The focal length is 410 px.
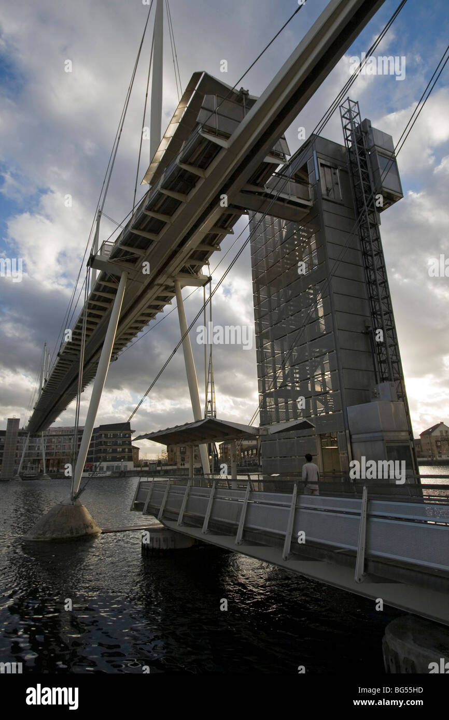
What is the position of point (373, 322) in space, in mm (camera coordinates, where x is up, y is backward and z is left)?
(1943, -21172, -7704)

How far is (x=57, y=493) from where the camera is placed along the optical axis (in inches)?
2238

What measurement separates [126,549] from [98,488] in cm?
6345

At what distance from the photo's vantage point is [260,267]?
27688 millimetres

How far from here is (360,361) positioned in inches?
812

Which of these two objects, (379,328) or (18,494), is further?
(18,494)

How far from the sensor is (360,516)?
587 centimetres

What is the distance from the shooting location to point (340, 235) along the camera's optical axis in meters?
22.3

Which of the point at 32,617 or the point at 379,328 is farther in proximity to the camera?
the point at 379,328

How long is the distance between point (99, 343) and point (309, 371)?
19.8 meters

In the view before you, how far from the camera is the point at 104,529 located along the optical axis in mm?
22031

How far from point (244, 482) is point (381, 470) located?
33.5 feet

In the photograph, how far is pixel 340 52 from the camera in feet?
36.2

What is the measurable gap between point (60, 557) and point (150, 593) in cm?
641

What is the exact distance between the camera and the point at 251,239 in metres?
29.0

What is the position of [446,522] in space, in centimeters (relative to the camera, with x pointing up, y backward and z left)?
(-190, -478, -259)

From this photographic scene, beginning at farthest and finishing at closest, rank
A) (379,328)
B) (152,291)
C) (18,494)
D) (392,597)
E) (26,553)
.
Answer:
(18,494) → (152,291) → (379,328) → (26,553) → (392,597)

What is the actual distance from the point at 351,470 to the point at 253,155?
13.6 meters

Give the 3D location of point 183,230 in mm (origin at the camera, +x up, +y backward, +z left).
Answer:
(5916, -18734, 1861)

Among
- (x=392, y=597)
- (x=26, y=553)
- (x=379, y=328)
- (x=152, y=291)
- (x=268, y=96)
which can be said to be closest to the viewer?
(x=392, y=597)

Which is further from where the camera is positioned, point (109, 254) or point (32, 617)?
point (109, 254)

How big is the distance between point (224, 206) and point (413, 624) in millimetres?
15364

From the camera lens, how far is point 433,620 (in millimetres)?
5359
